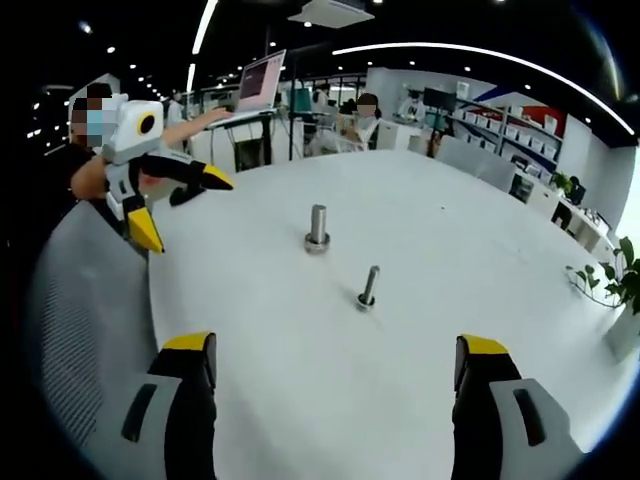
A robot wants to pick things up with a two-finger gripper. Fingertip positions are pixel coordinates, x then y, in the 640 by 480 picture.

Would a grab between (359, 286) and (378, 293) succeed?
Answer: Yes

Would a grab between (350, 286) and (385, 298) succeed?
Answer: Yes

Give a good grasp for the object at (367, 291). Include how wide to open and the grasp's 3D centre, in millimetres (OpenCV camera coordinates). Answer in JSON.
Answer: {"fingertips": [[344, 282], [393, 297]], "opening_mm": 53, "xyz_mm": [42, 46, 208]}

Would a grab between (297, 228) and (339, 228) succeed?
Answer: Yes

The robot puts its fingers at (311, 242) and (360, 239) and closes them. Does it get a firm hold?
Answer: No

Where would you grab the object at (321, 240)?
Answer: [[299, 227], [337, 227]]

